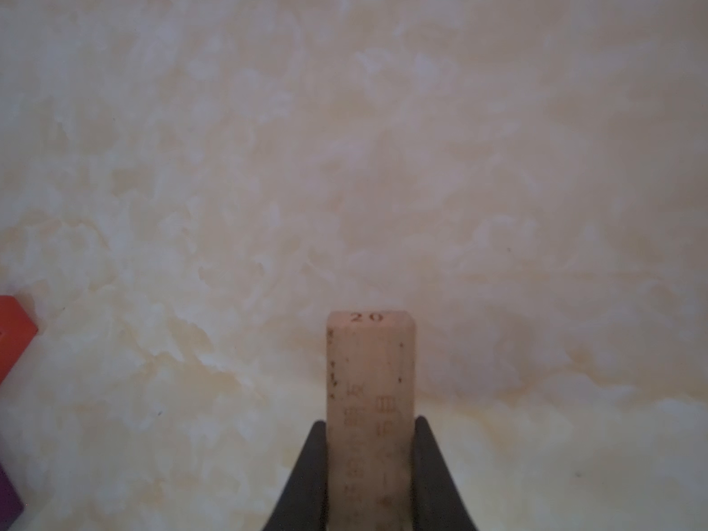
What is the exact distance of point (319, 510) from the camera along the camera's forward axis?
2.68 inches

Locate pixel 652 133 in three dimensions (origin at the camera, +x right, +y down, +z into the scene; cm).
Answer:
(12.4, -5.1, 12.3)

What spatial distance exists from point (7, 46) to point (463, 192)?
0.306m

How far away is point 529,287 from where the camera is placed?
0.127 metres

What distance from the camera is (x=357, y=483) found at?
0.077m

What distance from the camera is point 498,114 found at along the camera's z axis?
136 millimetres

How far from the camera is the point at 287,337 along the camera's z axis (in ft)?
0.479

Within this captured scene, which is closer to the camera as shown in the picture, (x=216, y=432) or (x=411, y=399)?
(x=411, y=399)

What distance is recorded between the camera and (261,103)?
6.36 inches

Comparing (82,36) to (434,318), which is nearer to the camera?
(434,318)

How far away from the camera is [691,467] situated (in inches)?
4.33

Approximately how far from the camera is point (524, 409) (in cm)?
12.3

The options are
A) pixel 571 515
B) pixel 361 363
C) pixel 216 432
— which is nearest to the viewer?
pixel 361 363

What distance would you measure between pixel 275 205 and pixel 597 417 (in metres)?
0.165

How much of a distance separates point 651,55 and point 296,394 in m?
0.208

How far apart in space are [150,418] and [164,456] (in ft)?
0.063

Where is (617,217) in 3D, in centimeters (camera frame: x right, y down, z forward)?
(10.9, -1.9, 12.3)

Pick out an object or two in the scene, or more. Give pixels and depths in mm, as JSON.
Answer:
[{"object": "plain wood block", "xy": [370, 360], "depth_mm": 76}]
